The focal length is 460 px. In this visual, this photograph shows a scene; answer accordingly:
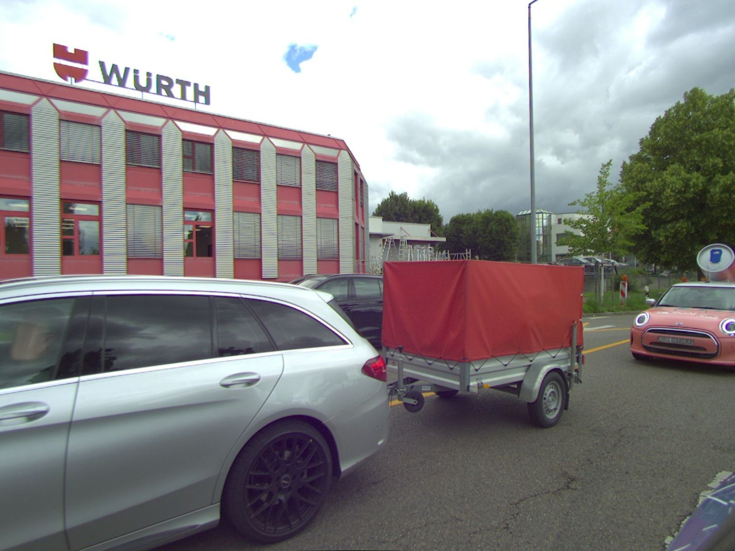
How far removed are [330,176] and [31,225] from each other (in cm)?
1281

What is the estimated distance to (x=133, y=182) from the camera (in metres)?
17.6

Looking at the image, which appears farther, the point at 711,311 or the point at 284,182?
the point at 284,182

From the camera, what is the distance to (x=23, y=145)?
50.5ft

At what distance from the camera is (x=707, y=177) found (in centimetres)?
2295

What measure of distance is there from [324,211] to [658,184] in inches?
678

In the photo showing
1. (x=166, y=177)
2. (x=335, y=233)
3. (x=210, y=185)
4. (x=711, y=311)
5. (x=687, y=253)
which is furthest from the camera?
(x=687, y=253)

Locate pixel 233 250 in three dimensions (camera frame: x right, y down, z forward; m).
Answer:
(-5.91, -1.07, 19.85)

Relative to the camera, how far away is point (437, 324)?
171 inches

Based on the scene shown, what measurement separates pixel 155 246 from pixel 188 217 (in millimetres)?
3608

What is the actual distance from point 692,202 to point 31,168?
29155 mm

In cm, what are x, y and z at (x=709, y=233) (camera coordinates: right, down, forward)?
(1809, -212, 2466)

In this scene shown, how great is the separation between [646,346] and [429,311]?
18.2 ft

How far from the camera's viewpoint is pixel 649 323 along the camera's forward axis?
7987mm

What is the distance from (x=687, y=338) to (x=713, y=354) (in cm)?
39

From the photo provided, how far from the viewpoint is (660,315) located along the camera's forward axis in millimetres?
7998

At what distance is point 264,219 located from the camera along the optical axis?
20.8 metres

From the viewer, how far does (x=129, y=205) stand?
17432 millimetres

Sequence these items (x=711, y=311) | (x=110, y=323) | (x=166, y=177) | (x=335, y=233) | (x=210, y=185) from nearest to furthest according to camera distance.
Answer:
(x=110, y=323)
(x=711, y=311)
(x=166, y=177)
(x=210, y=185)
(x=335, y=233)

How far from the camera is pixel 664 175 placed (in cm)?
2425

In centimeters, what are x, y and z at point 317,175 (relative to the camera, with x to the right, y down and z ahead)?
(-251, -476, 2250)

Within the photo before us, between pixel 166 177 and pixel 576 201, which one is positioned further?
pixel 576 201

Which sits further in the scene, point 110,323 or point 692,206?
point 692,206
